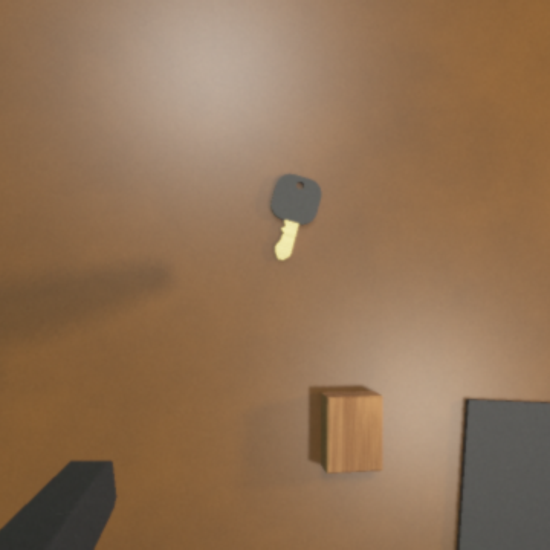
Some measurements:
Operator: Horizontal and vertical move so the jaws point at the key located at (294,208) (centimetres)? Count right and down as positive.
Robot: -2.5, -0.7
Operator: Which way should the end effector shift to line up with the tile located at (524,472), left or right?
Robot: right
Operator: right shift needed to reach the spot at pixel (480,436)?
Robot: yes
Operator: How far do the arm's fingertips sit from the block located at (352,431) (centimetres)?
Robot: 20.3
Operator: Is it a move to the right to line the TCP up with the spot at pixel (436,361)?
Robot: yes
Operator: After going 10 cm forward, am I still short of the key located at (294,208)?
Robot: yes
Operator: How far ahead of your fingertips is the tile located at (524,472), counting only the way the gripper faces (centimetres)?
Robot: 20.3
